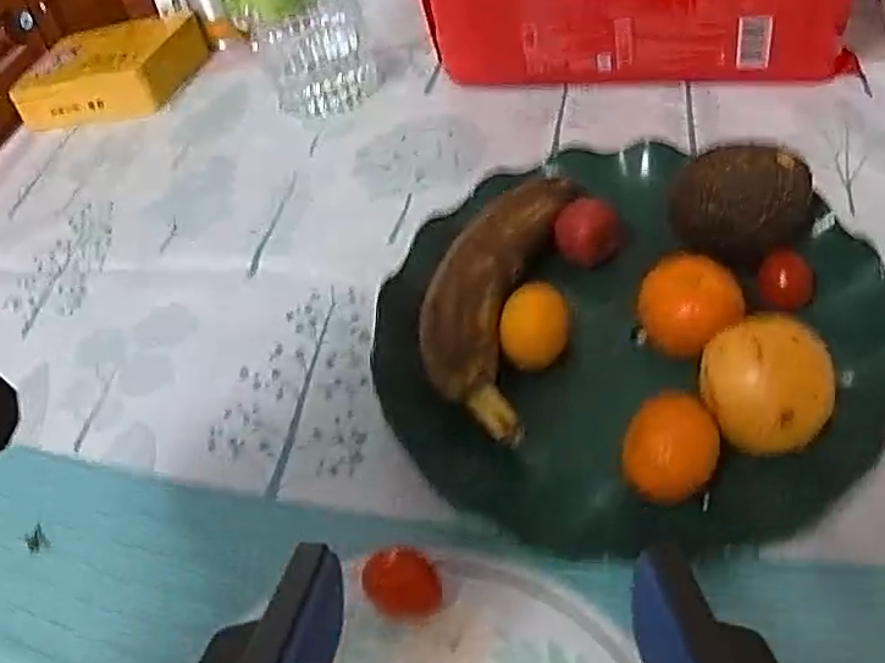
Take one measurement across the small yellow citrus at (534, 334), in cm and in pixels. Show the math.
Actual size ≈ 4.0 cm
Edge pixels: (534, 282), (534, 373)
Apparent size = 373 − 282 = 91 px
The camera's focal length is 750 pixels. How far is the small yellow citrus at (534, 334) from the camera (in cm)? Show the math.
Depth = focal length × actual size / apparent size = 750 × 4.0 / 91 = 33.0 cm
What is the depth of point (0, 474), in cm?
35.3
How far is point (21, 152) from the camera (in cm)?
58.9
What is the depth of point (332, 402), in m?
0.35
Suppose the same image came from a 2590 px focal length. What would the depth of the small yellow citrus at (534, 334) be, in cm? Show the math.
Depth = focal length × actual size / apparent size = 2590 × 4.0 / 91 = 113.8 cm
